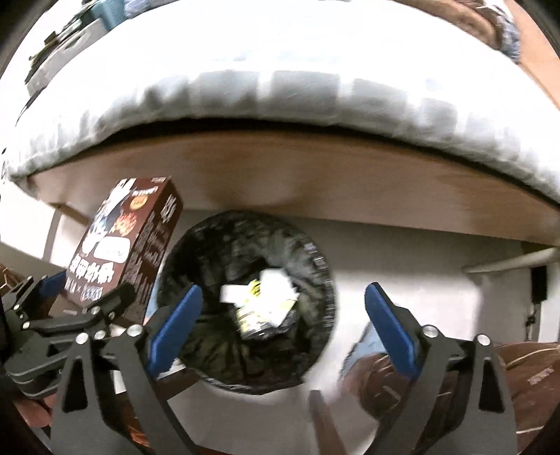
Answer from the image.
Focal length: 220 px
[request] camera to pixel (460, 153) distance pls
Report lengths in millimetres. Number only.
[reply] 131
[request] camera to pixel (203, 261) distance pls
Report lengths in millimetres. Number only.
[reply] 377
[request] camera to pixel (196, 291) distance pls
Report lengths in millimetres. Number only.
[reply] 105
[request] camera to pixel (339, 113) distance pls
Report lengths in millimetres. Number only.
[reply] 126
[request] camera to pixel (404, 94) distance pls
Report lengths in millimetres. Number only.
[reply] 108
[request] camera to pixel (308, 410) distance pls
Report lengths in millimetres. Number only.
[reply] 427
